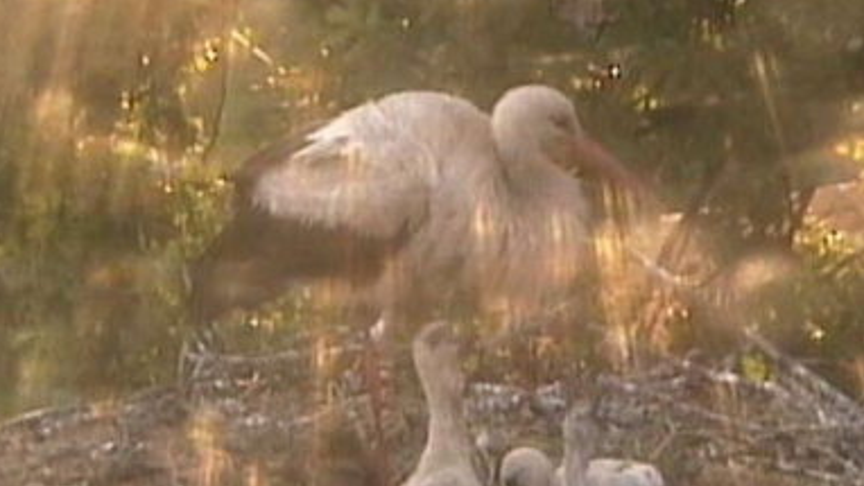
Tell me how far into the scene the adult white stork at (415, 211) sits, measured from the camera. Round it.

Roughly 479 cm from the viewpoint.

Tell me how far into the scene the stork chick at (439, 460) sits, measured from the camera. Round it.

Roughly 481 cm from the viewpoint.

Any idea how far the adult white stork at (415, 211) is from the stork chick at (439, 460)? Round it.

38 cm

